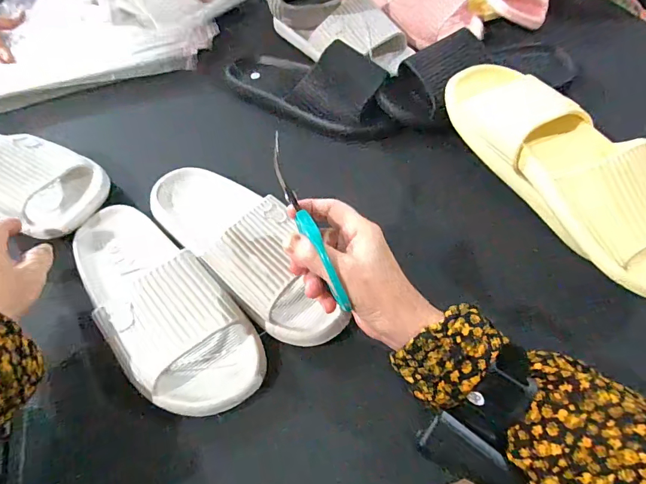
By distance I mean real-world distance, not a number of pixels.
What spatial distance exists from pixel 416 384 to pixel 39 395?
0.304 m

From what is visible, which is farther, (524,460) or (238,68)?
(238,68)

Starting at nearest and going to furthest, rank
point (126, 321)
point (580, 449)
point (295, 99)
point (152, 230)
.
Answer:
point (580, 449) → point (126, 321) → point (152, 230) → point (295, 99)

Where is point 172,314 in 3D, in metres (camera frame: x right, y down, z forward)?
(-0.127, 0.061, 0.352)

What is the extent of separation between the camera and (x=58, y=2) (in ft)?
2.417

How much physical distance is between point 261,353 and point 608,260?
304 millimetres

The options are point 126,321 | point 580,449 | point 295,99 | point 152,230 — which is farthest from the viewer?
point 295,99

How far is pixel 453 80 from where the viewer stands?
47.0 cm

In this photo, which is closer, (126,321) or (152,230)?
(126,321)

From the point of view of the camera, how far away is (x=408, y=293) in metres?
0.312

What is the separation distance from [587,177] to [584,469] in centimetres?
23.7

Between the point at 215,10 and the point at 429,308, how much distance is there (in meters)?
0.634

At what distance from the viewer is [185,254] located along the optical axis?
1.209ft

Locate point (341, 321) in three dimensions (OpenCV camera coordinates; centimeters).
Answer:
(1.7, 7.1, 37.0)

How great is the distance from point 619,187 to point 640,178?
0.018 m

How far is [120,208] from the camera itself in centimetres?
46.2

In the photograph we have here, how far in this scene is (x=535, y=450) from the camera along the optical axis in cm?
27.7

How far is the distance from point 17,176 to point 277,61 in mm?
367

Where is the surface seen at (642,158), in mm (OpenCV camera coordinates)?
(273, -71, 356)

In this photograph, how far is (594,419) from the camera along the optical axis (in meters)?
0.271

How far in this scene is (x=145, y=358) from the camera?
34.0cm

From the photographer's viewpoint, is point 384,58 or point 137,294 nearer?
point 137,294

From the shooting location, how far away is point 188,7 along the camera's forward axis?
2.190 feet
